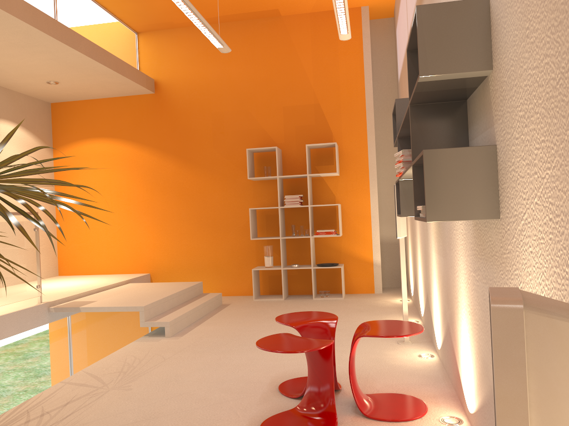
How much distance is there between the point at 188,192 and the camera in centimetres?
703

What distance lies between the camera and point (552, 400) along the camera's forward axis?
0.47 meters

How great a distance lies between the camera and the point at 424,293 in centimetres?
447

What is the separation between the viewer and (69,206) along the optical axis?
250 centimetres

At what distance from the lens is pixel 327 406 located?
8.67ft

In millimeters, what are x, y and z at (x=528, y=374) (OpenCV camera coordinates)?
(236, 156, 475)

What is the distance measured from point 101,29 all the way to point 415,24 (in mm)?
5349

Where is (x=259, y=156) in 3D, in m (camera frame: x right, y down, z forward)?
(-0.34, -0.79, 6.84)

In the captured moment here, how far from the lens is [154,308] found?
4.92 m

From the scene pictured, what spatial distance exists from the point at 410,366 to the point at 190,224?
4.30m

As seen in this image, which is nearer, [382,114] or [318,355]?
[318,355]

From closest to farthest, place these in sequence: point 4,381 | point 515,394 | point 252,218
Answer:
1. point 515,394
2. point 4,381
3. point 252,218

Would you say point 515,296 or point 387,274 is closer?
point 515,296

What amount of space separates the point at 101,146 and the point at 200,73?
181 centimetres

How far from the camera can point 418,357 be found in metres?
3.66

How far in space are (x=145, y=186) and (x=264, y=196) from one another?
1777 millimetres

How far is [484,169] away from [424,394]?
5.63 ft

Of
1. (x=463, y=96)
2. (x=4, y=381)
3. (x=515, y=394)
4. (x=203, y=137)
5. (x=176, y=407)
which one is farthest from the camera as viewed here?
(x=203, y=137)

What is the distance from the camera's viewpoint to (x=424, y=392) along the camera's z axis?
9.69ft

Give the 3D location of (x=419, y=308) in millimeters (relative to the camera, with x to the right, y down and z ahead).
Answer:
(1383, 974, 5036)

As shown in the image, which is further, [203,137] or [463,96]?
[203,137]

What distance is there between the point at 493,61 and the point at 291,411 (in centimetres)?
204

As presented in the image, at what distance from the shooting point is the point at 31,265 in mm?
4711
